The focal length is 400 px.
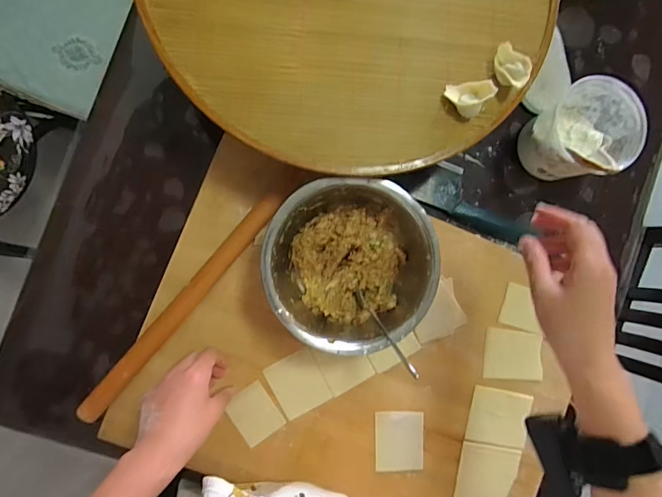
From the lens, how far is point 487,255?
543 millimetres

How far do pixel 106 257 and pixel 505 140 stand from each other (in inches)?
22.50

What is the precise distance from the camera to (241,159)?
0.49 m

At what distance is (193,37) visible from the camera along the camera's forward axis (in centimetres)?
41.2

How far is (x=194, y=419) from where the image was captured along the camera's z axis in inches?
16.04

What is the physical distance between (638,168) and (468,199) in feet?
0.87

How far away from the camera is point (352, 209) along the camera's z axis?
0.50 meters

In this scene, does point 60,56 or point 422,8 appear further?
point 60,56

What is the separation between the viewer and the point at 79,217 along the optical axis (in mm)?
514

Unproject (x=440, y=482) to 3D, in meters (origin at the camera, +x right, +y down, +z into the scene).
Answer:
(0.147, 0.314, 0.543)

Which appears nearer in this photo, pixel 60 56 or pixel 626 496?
pixel 626 496

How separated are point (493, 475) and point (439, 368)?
158mm

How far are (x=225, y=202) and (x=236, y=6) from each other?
21.4cm

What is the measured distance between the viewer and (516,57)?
0.43m

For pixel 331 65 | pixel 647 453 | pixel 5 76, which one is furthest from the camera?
pixel 5 76

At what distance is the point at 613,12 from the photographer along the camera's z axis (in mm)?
605

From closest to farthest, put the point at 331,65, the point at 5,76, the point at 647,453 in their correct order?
the point at 647,453 → the point at 331,65 → the point at 5,76

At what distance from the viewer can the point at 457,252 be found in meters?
0.56

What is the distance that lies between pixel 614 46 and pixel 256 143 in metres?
0.57

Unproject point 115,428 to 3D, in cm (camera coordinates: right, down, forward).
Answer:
(-26.6, 22.2, 49.9)

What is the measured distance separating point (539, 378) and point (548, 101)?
388 millimetres

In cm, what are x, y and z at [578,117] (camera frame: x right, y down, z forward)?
(33.8, -17.9, 55.1)
